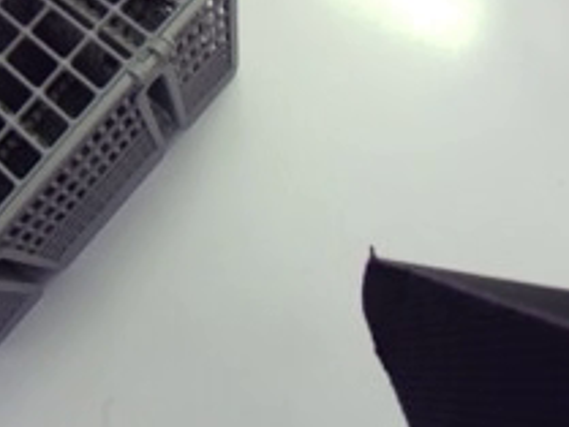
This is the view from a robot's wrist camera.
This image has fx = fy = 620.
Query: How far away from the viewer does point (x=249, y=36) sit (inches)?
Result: About 13.4 in.
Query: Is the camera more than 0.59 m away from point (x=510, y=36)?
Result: no
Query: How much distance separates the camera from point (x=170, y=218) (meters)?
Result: Around 0.322 m.
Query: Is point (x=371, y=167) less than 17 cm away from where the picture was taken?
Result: no
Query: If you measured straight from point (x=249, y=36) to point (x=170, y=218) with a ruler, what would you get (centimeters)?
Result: It comes to 11.3 cm.
